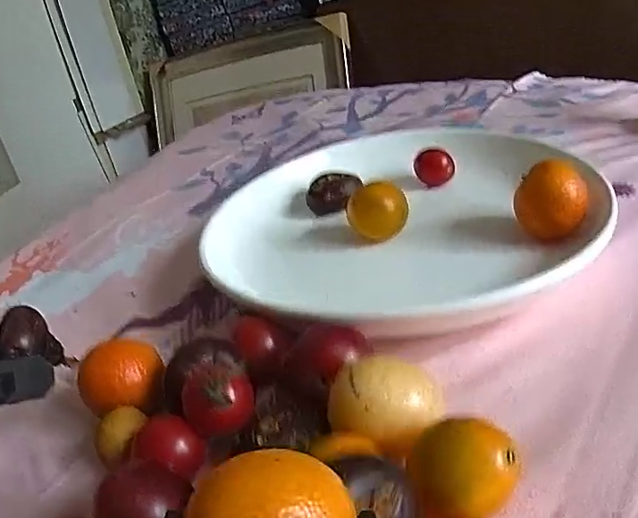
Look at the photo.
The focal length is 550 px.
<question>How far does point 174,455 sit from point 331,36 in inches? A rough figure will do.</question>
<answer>52 inches.</answer>
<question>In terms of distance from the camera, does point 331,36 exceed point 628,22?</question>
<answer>Yes.</answer>
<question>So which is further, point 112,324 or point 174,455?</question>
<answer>Point 112,324.</answer>
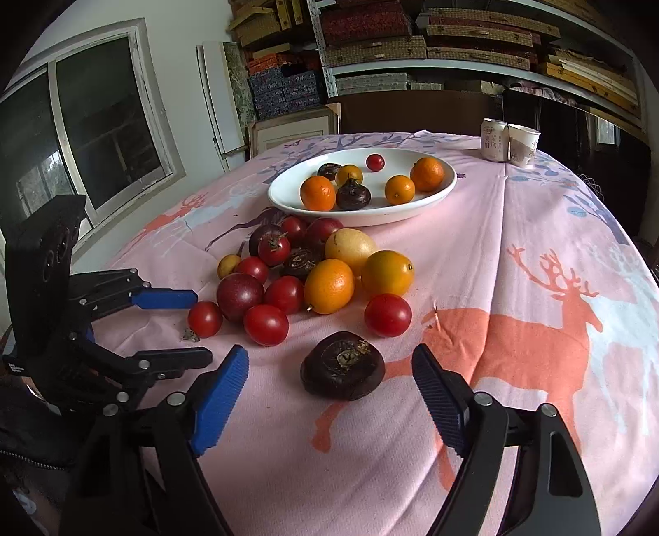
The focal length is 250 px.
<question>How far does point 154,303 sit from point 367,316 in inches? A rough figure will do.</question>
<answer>7 inches.</answer>
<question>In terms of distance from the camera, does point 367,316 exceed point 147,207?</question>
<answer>No.</answer>
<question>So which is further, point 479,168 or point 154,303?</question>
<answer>Point 479,168.</answer>
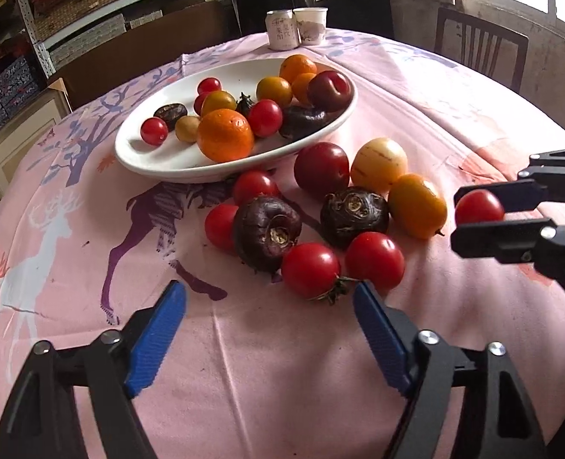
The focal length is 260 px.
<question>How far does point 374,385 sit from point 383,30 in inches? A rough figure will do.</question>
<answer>68 inches.</answer>
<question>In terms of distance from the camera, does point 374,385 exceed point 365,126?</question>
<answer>No.</answer>
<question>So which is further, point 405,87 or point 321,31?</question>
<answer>Point 321,31.</answer>
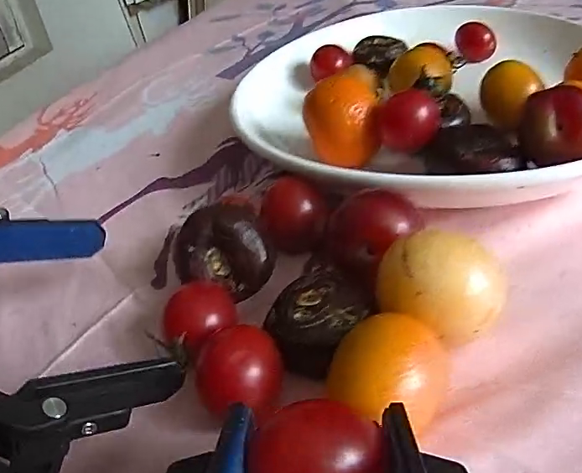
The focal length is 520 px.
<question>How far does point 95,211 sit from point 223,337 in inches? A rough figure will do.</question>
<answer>7 inches.</answer>
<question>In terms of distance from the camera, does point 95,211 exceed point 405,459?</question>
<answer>Yes.</answer>
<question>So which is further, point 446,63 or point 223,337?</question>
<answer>Point 446,63.</answer>
